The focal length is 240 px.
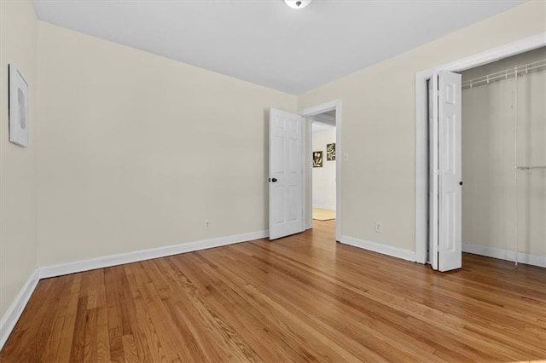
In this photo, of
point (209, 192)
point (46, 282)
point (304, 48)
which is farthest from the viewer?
point (209, 192)

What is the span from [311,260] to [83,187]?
105 inches

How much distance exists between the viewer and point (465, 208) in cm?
329

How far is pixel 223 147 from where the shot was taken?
367 cm

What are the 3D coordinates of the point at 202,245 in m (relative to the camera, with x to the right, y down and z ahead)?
(-0.98, 0.90, 3.42)

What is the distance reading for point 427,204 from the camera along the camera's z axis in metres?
2.87

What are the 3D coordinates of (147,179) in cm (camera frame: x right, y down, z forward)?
(-154, -3, 300)

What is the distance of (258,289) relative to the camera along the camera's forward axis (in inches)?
85.4

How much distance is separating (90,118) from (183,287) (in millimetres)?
2063

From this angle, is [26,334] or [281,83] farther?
[281,83]

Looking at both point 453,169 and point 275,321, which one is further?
point 453,169

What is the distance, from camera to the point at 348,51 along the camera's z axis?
2996 mm

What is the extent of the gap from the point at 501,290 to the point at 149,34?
13.7 ft

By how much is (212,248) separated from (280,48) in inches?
109

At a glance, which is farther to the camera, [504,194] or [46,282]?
[504,194]

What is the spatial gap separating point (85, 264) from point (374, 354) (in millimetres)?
2849

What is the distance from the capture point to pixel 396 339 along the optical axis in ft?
4.87

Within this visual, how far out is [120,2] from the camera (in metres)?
2.15

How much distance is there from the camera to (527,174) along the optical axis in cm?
279

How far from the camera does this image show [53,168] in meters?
2.46

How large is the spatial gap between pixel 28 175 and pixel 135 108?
1239 millimetres

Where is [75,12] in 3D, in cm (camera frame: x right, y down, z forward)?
(-184, -158, 229)

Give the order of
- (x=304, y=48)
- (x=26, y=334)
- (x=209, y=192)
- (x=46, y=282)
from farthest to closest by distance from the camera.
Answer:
1. (x=209, y=192)
2. (x=304, y=48)
3. (x=46, y=282)
4. (x=26, y=334)
